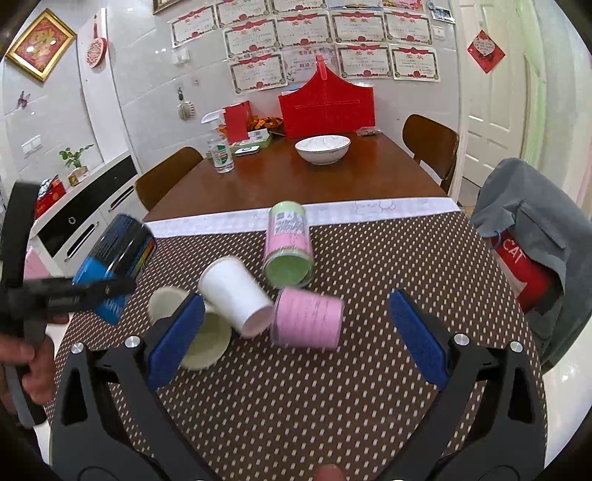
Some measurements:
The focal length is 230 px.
At which pixel can you see a red bag, and how far away, in millimeters? It may not be in the frame, in which case answer "missing".
Answer:
(326, 107), 880 mm
Give a pixel on a pink cup, and its distance along the optical axis in millimeters. It may not be in the frame, in which case answer "missing".
Answer:
(307, 318), 214 mm
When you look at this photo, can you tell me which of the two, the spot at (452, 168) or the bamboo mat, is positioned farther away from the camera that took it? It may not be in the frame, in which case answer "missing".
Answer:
missing
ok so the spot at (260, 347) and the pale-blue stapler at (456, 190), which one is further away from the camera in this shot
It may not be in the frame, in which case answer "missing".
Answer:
missing
